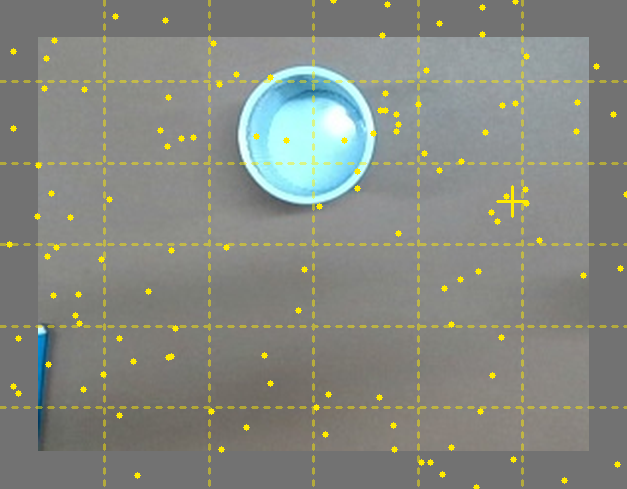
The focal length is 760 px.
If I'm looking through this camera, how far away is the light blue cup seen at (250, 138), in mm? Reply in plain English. Somewhere near 534 millimeters.
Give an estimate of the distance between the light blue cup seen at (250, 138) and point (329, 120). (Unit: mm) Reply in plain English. My estimate is 86 millimeters.
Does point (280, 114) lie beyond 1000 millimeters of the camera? No
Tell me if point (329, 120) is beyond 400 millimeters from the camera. Yes
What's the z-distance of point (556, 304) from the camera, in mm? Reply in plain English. I'd say 603 millimeters.
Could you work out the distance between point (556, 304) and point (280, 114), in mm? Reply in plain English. Estimated: 268 millimeters.
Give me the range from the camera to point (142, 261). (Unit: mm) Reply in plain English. Maybe 625 millimeters.
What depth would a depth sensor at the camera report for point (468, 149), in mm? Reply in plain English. Point (468, 149) sits about 595 millimeters away.
